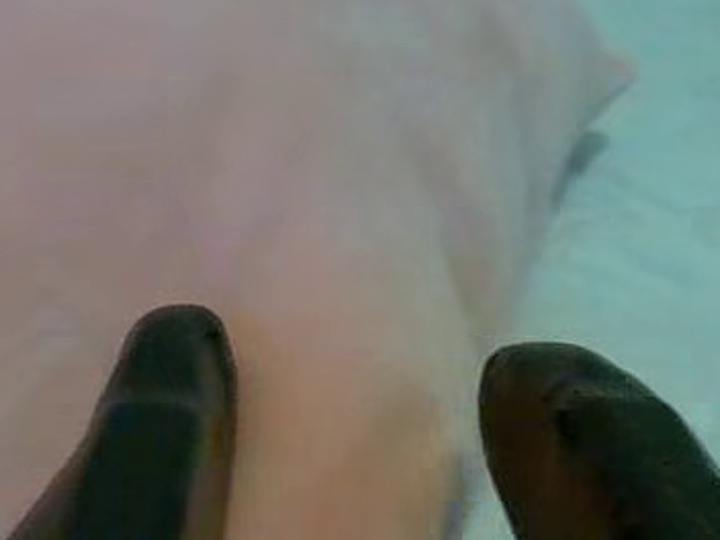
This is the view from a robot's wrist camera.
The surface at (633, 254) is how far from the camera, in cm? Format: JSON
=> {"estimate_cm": 35.0}
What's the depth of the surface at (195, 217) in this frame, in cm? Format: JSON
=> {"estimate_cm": 12.8}
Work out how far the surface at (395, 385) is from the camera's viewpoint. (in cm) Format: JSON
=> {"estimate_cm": 11.4}
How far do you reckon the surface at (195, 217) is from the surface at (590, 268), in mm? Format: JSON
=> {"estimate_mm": 243}
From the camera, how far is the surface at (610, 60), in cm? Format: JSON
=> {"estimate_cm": 41.2}
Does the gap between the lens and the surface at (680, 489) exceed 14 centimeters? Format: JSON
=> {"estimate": false}
